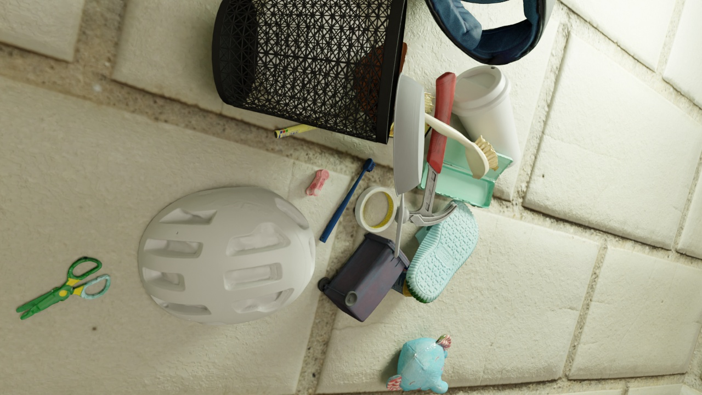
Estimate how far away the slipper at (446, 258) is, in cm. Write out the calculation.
Opposite edges: (470, 210), (409, 290)
True size across the line of sight ~ 21.7 cm
Apparent size = sqrt((470 - 409)**2 + (290 - 210)**2) = 101 px
Focal length ~ 500 px
Distance = focal length * true size / apparent size = 500 * 21.7 / 101 = 107.4 cm
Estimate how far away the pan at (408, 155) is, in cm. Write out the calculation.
Opposite edges: (408, 76), (398, 255)
True size across the line of sight ~ 30.8 cm
Apparent size = sqrt((408 - 398)**2 + (255 - 76)**2) = 179 px
Distance = focal length * true size / apparent size = 500 * 30.8 / 179 = 86.0 cm
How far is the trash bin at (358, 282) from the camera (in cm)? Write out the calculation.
Opposite edges: (393, 241), (333, 303)
True size across the line of sight ~ 17.0 cm
Apparent size = sqrt((393 - 333)**2 + (303 - 241)**2) = 86 px
Distance = focal length * true size / apparent size = 500 * 17.0 / 86 = 98.8 cm
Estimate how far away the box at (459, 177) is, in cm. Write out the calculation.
Opposite edges: (423, 162), (494, 185)
True size across the line of sight ~ 16.3 cm
Apparent size = sqrt((494 - 423)**2 + (185 - 162)**2) = 75 px
Distance = focal length * true size / apparent size = 500 * 16.3 / 75 = 108.7 cm
